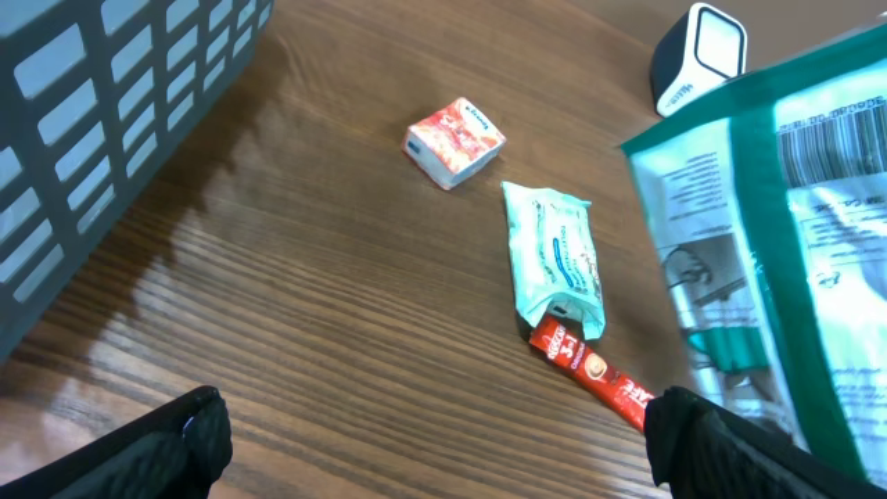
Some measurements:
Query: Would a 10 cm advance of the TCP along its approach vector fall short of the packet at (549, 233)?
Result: yes
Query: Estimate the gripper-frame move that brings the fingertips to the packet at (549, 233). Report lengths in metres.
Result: right by 0.079, down by 0.064, forward by 0.237
